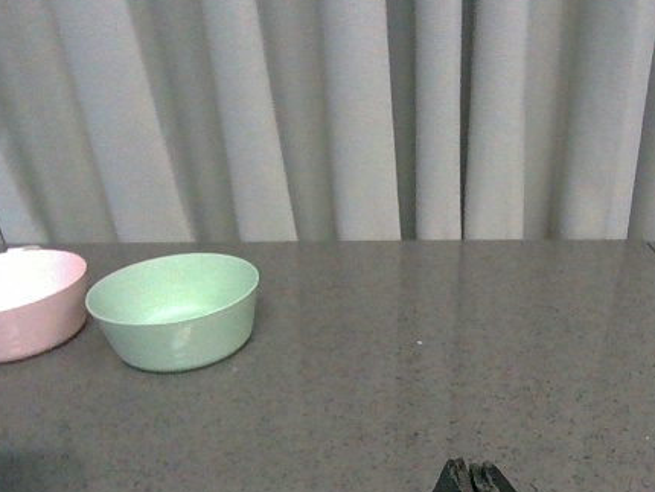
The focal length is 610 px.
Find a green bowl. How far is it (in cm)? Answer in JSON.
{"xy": [172, 296], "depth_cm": 48.1}
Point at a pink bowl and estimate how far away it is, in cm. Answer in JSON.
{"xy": [26, 311], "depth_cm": 40.6}
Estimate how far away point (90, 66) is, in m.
0.54
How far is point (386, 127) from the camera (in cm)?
57.6
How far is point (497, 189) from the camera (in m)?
0.61
